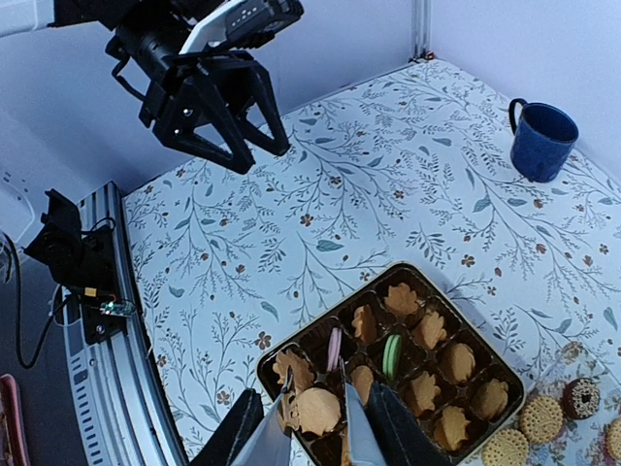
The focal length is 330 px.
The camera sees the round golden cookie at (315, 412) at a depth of twenty-four centimetres.
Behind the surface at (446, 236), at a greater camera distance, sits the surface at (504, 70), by thirteen centimetres.
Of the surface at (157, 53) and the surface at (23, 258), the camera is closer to the surface at (157, 53).
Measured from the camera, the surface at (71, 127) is forty-four centimetres away.
